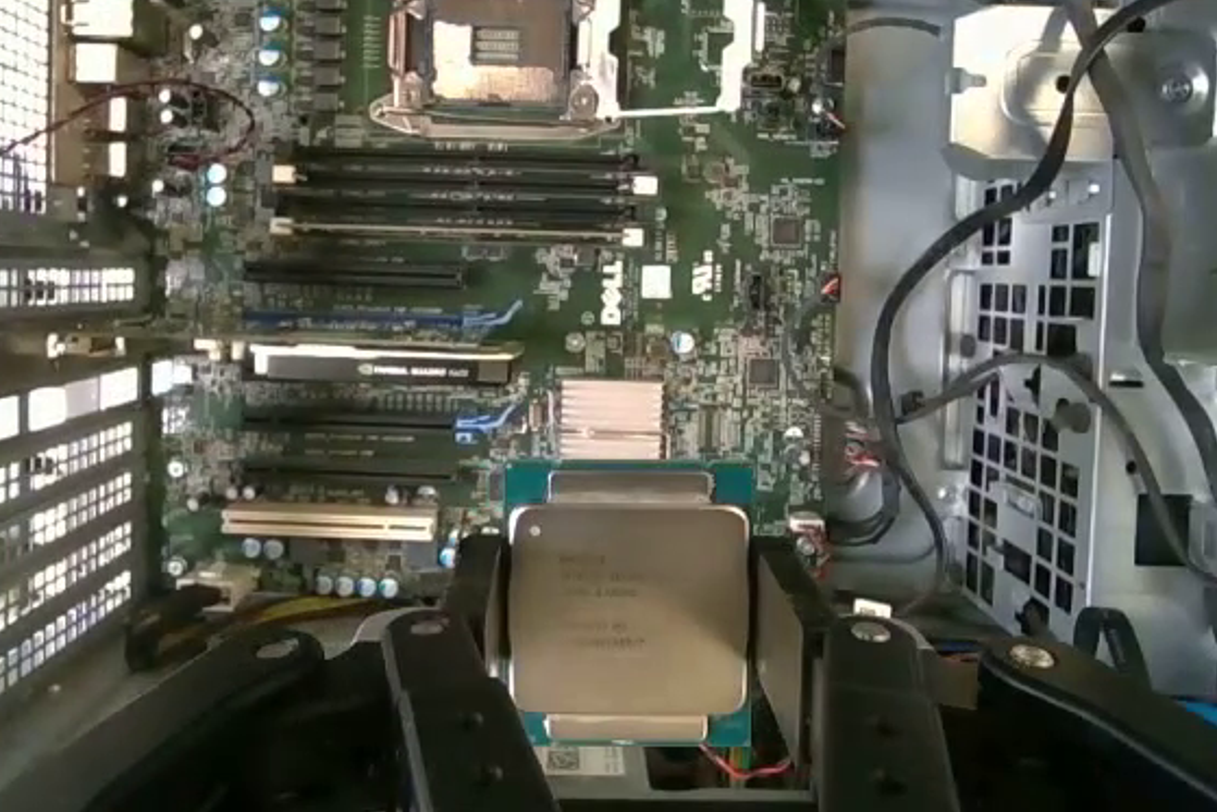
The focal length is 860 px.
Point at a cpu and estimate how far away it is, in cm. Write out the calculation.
Pixel: (625, 608)
Edge pixels: (621, 464), (621, 736)
Apparent size = 736 - 464 = 272 px
True size ≈ 4.9 cm
Depth = focal length · true size / apparent size = 860 · 4.9 / 272 = 15.5 cm
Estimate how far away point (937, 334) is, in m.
0.38
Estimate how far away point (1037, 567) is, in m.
0.31
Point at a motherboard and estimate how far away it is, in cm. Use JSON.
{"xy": [734, 318], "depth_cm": 36.0}
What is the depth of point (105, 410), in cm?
33.1
